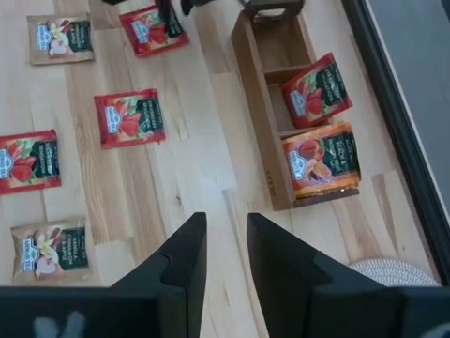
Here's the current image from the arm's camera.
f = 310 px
What's the sideways correction so the jaws line up with the wooden tray at (x=258, y=113) (cm)? No need to be exact. Number only. Use signs: + is right.
6
on the wrist cam picture how far up or down is the pale round disc at (x=394, y=275) from where the fingers aim
(Unit: cm) No need to be exact. Number only. Count down as positive.
19
How far should I advance the hand so its fingertips are level with the pale round disc at (x=394, y=275) (cm)? No need to be exact. Number only.
20
